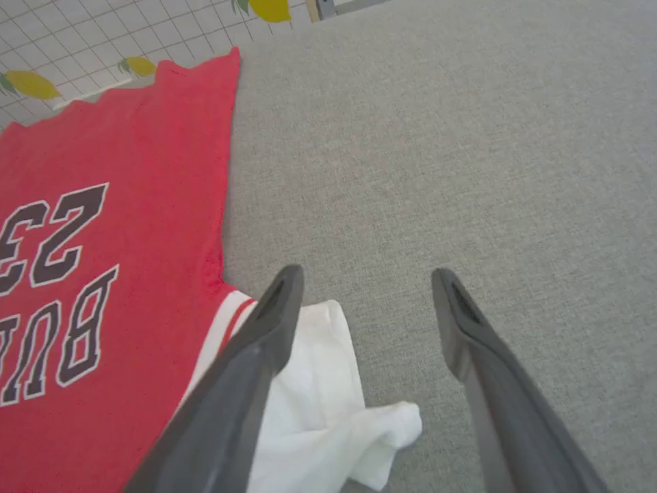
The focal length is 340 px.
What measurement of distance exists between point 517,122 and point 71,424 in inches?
12.53

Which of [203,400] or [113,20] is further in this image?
[113,20]

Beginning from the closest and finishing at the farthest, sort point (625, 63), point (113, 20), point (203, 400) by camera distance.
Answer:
1. point (203, 400)
2. point (625, 63)
3. point (113, 20)

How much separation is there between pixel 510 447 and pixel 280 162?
0.709 feet

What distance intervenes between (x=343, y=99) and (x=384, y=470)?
24.3 centimetres

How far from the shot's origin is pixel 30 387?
0.195 m

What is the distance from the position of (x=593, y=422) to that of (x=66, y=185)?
379 millimetres

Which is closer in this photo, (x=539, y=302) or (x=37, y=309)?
(x=539, y=302)

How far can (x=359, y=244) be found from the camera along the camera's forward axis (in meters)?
0.192

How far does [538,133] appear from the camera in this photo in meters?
0.211

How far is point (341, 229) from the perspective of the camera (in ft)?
0.654

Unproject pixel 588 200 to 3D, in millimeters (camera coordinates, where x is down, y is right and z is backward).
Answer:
(-27, 152, -184)

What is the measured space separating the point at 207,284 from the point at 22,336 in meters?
0.123

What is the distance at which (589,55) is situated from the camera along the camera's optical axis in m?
0.240

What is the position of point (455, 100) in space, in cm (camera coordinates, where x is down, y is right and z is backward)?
(-10.7, 9.2, -23.8)

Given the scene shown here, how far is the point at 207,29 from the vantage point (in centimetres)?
78.6

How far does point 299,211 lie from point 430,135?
4.07 inches

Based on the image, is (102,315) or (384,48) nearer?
(102,315)

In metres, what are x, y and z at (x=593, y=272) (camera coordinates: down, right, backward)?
(0.014, 0.139, -0.165)

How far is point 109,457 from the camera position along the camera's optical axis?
0.168 metres

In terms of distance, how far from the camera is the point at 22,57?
771 millimetres

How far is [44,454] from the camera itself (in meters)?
0.177

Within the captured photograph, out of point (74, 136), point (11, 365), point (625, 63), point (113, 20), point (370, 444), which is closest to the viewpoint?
point (370, 444)
